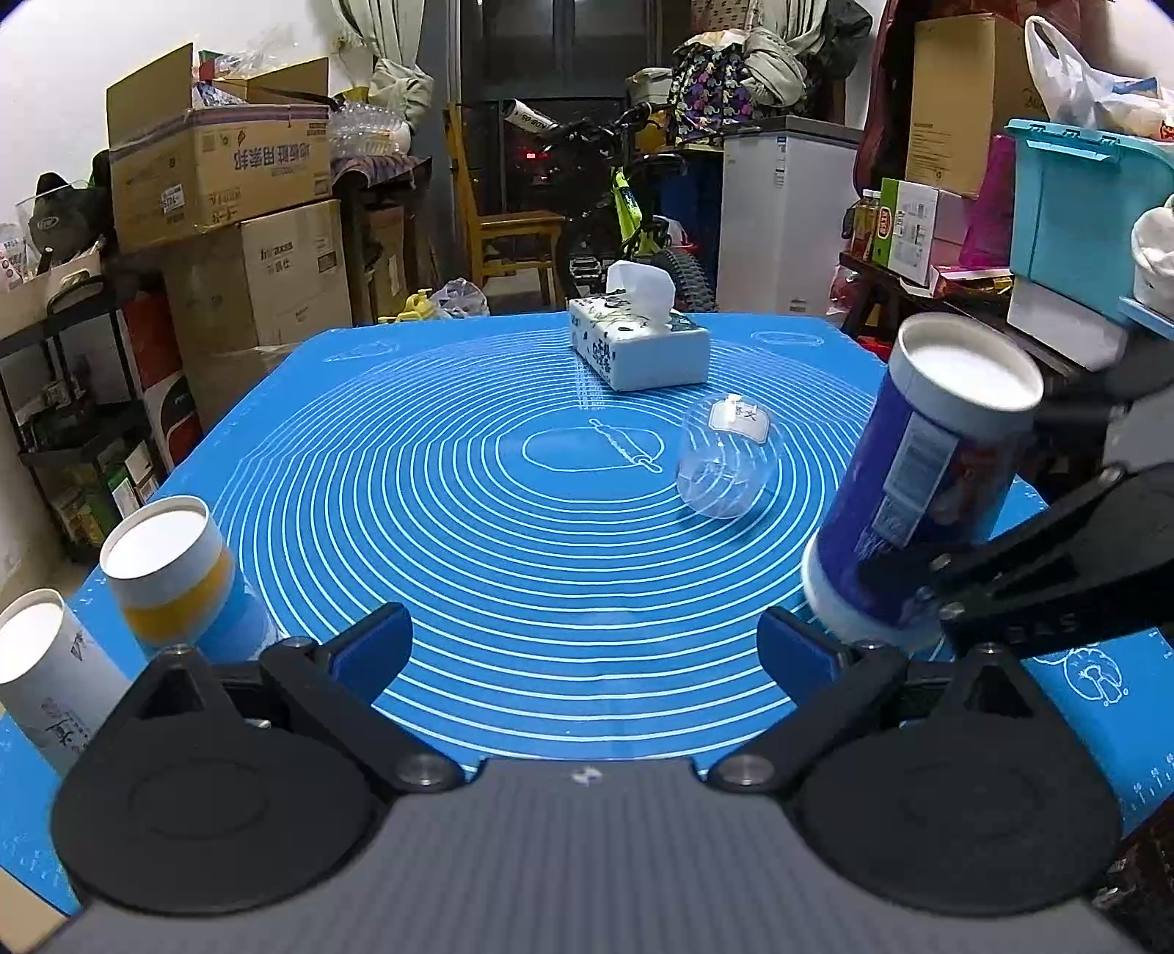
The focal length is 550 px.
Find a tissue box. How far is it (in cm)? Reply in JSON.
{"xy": [639, 346], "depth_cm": 42.5}
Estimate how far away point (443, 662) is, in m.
0.215
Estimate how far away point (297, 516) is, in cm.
29.9
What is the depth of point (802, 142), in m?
1.179
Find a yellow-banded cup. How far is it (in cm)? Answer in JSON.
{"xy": [177, 573], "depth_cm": 14.0}
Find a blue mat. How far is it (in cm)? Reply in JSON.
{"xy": [514, 514], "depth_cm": 30.5}
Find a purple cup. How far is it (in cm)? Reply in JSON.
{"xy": [921, 485], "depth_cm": 16.6}
